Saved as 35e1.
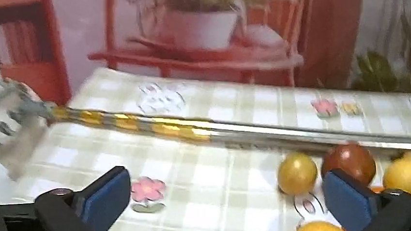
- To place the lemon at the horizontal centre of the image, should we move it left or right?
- left
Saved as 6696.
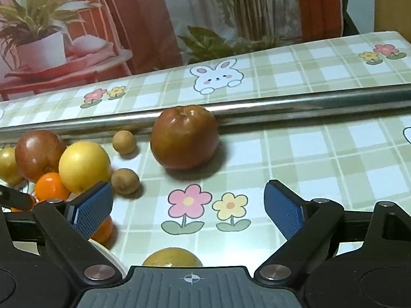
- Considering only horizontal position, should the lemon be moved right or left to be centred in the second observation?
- right
